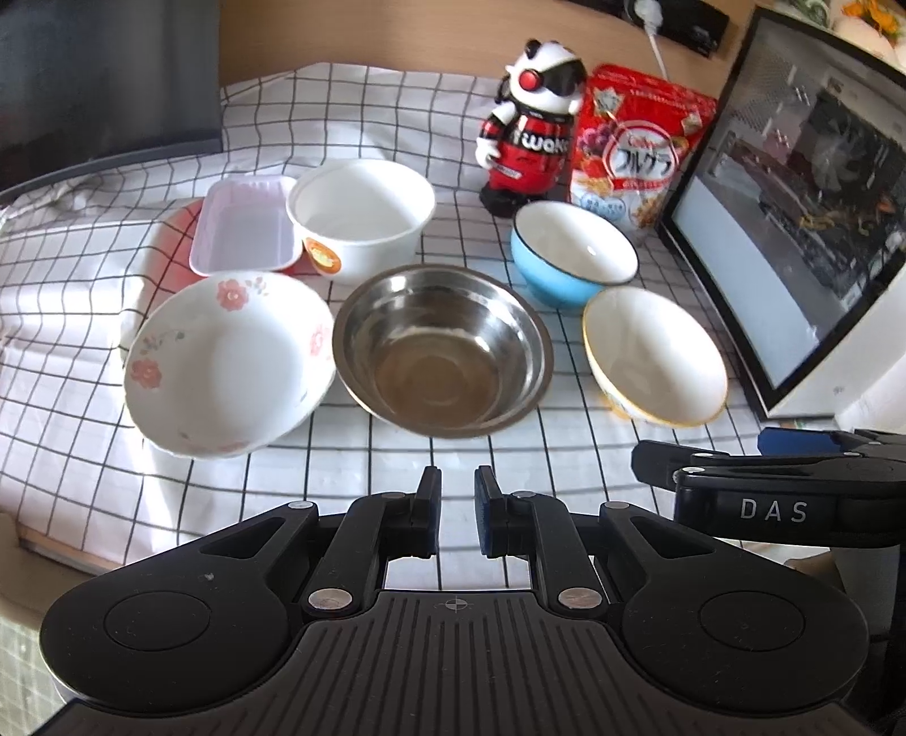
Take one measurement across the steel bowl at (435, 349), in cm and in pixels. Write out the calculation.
Real size ≈ 16.8 cm
Edges: (333, 335), (552, 367)
Size in pixels = √((552 - 333)² + (367 - 335)²) = 221 px
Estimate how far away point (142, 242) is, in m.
0.35
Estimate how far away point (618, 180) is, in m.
0.46
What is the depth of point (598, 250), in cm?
44.9
